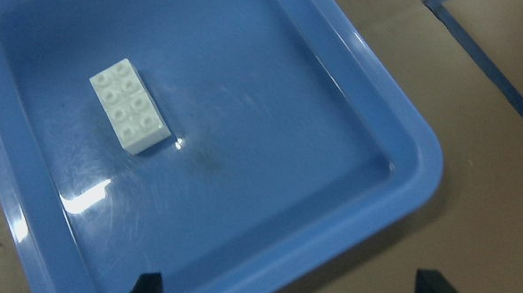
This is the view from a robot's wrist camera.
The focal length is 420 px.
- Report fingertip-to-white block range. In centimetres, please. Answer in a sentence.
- The white block is 17.3 cm away.
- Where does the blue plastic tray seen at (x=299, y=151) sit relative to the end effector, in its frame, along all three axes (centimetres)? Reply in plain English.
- 1.8 cm to the right, 2.9 cm up and 13.7 cm forward, relative to the hand.
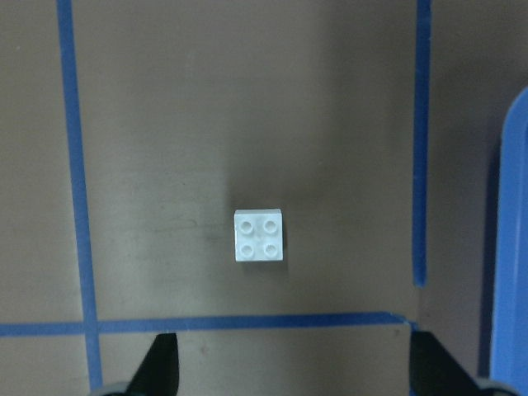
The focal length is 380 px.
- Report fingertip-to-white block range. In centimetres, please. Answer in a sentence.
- The white block is 10.4 cm away.
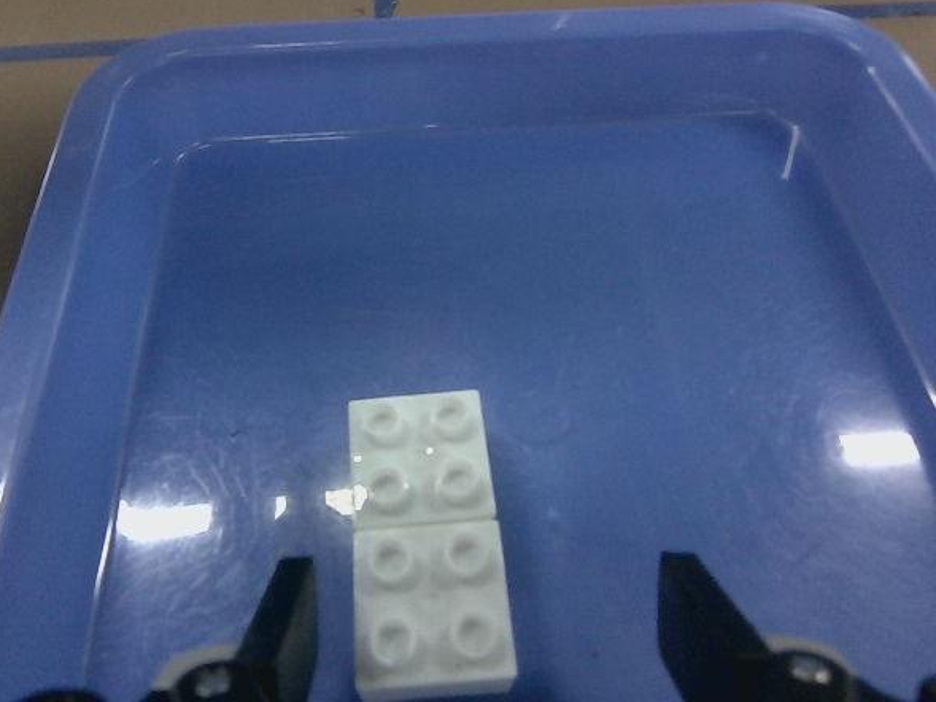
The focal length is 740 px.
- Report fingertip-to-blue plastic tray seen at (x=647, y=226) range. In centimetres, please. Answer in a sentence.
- The blue plastic tray is 13.0 cm away.
